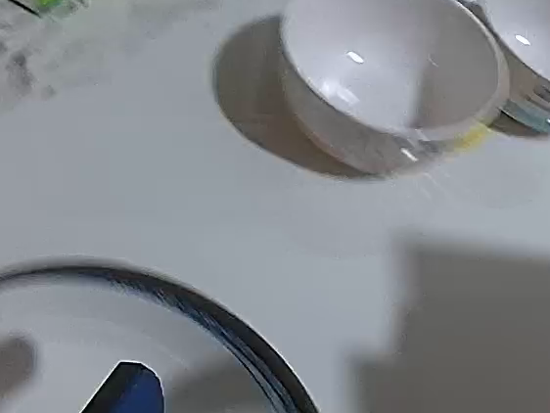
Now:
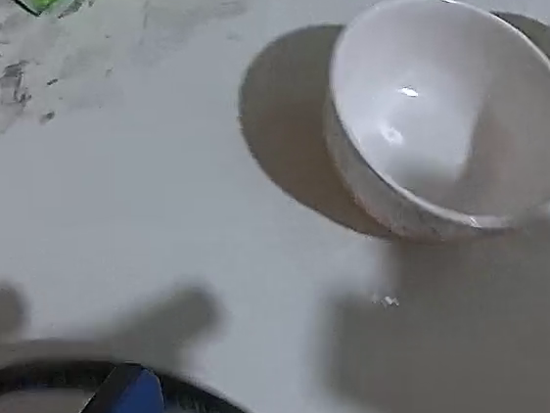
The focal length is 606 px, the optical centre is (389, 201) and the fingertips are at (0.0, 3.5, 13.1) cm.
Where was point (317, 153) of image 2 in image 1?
[279, 107]
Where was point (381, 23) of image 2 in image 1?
out of view
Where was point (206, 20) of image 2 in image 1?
[183, 13]
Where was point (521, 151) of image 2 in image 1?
[457, 92]
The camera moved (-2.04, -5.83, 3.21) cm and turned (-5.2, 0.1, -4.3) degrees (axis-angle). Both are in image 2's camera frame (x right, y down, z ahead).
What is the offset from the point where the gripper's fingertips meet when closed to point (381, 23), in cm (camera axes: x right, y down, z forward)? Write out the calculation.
Match in image 1: out of view, so can't triangulate
Depth ≈ 25.7 cm
Right of the camera ≈ -0.3 cm
Down from the camera ≈ -7.8 cm
Offset = (right, down, depth) − fingertips = (-0.3, -7.8, 25.7) − (0.0, 3.5, 13.1) = (-0.3, -11.3, 12.6) cm
Would the fingertips close on that exact spot? no
